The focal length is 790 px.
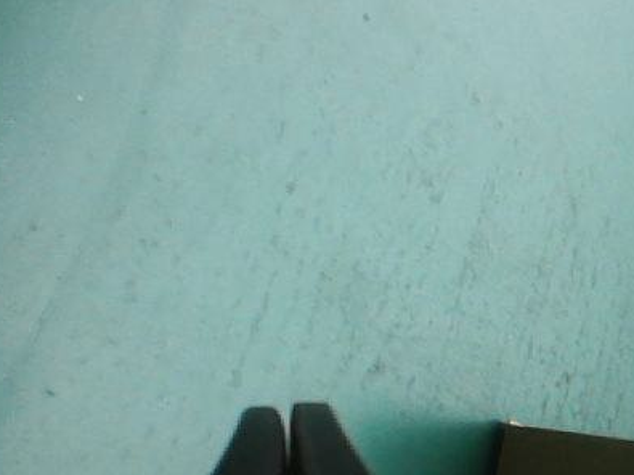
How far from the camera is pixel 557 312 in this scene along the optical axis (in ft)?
1.232

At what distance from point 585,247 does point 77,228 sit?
0.251 metres

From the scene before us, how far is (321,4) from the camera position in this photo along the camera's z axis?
0.318 meters

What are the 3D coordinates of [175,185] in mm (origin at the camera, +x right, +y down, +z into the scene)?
(-48, -18, 270)

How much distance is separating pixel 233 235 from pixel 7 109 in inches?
3.37

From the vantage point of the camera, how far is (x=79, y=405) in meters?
0.242

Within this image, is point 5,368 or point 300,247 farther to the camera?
point 300,247

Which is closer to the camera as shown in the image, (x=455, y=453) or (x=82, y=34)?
(x=82, y=34)

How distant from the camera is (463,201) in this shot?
349 millimetres

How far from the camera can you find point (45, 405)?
9.28 inches

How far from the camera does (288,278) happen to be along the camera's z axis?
292 mm

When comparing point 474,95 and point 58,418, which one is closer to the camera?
point 58,418

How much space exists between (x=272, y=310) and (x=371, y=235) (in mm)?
57

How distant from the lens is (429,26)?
351 millimetres

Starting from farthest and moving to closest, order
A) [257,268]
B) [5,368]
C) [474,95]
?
[474,95] > [257,268] > [5,368]

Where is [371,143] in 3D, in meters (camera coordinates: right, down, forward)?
(0.022, -0.038, 0.324)

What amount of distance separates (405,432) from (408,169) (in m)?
0.108

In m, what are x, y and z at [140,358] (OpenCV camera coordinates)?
(-0.057, 0.040, 0.255)

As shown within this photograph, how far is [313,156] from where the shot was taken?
0.306 metres

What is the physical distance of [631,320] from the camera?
40.7 centimetres

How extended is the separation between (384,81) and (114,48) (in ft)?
0.385

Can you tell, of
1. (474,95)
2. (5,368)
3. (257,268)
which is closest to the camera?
(5,368)

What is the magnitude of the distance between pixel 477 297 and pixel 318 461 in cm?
26.0
